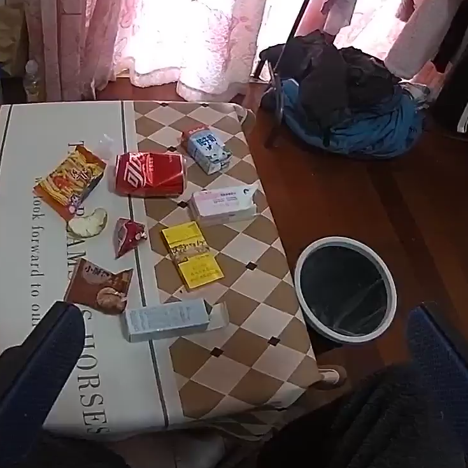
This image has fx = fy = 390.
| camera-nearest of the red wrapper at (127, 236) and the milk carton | the red wrapper |
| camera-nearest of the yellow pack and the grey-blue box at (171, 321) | the grey-blue box |
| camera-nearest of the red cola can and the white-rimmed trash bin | the red cola can |
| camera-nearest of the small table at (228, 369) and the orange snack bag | the small table |
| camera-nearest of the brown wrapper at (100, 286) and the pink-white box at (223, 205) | the brown wrapper |
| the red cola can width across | 3 inches |
